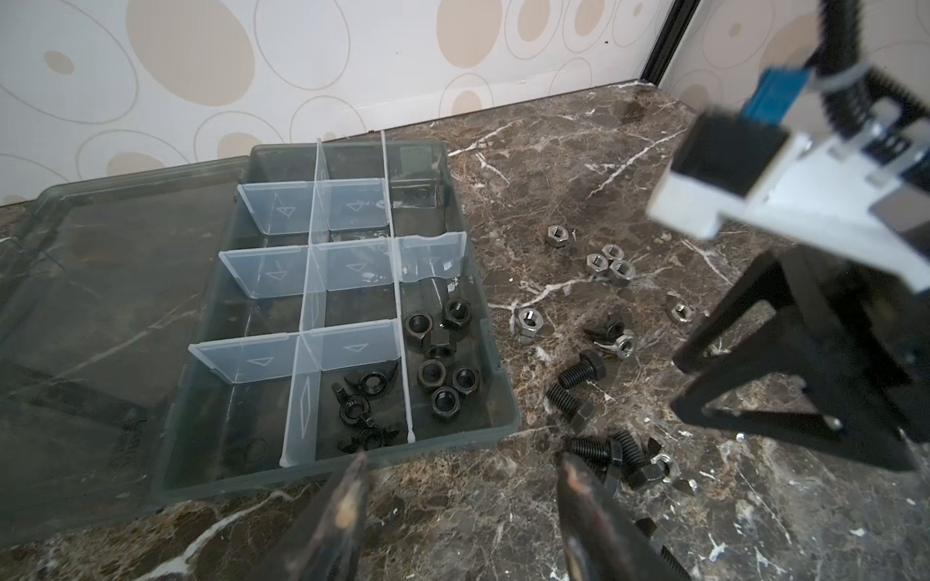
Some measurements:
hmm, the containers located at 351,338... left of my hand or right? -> The containers located at 351,338? left.
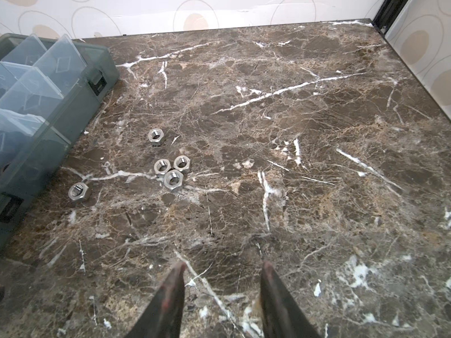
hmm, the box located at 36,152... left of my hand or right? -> The box located at 36,152? left.
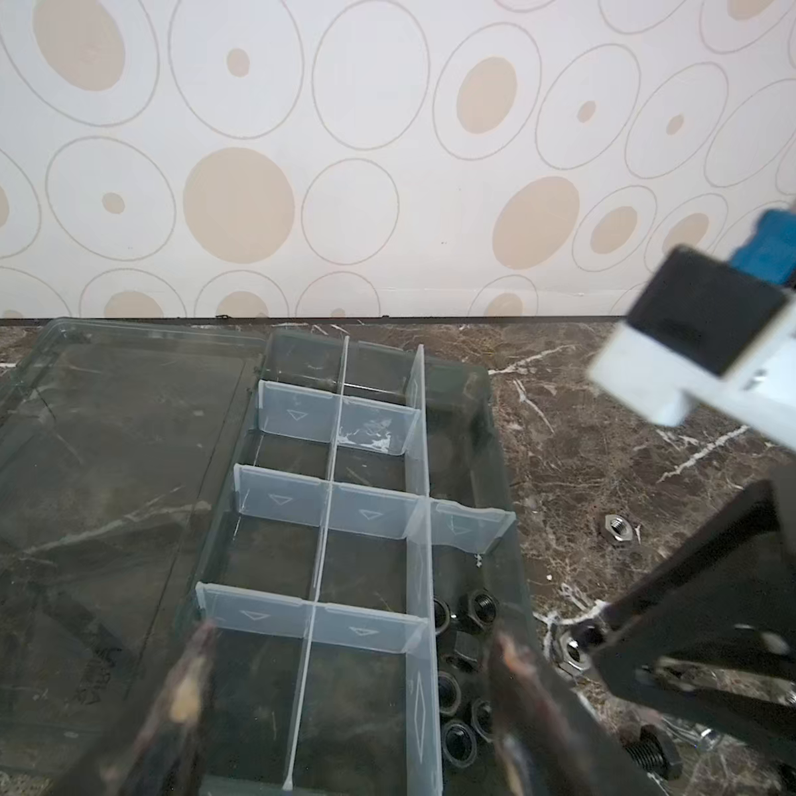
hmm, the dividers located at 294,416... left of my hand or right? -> The dividers located at 294,416? left.
